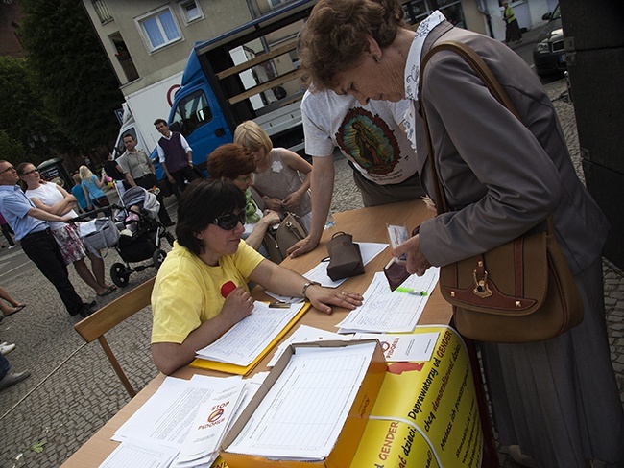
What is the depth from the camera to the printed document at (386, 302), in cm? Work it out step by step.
Edge pixels: (338, 332), (438, 269)
Physical size parallel to the image plane ≈ 42.4 cm
Size in pixels = sqrt((438 - 338)^2 + (332 - 269)^2) = 118 px
Focal length ≈ 430 px
Depth = focal length * physical size / size in pixels = 430 * 42.4 / 118 = 154.5 cm
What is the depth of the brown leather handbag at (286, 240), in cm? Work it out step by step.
Edge pixels: (300, 220), (266, 256)
Physical size parallel to the image plane ≈ 31.2 cm
Size in pixels = sqrt((300 - 266)^2 + (256 - 220)^2) = 50 px
Depth = focal length * physical size / size in pixels = 430 * 31.2 / 50 = 268.3 cm
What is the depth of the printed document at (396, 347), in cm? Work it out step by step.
Edge pixels: (354, 338), (439, 331)
Physical size parallel to the image plane ≈ 25.1 cm
Size in pixels = sqrt((439 - 354)^2 + (338 - 331)^2) = 85 px
Depth = focal length * physical size / size in pixels = 430 * 25.1 / 85 = 127.0 cm
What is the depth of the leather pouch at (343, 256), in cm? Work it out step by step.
Edge pixels: (341, 231), (341, 280)
Physical size parallel to the image plane ≈ 21.3 cm
Size in pixels = 280 - 231 = 49 px
Depth = focal length * physical size / size in pixels = 430 * 21.3 / 49 = 186.9 cm
